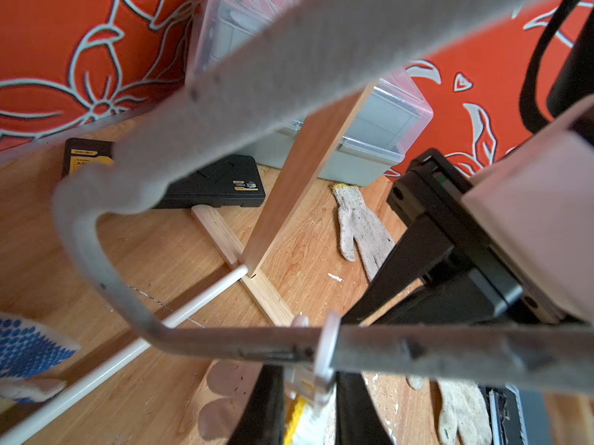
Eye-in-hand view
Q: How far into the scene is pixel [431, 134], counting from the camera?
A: 62.1 cm.
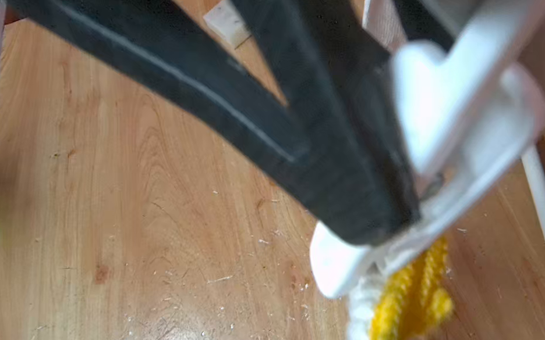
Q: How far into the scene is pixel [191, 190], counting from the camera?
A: 38.8 cm.
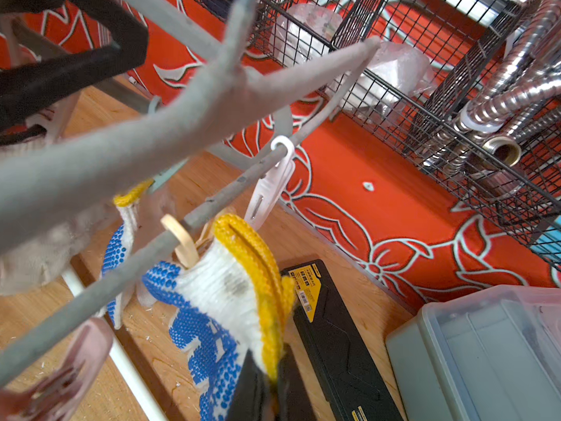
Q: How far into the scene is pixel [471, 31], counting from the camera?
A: 31.7 cm.
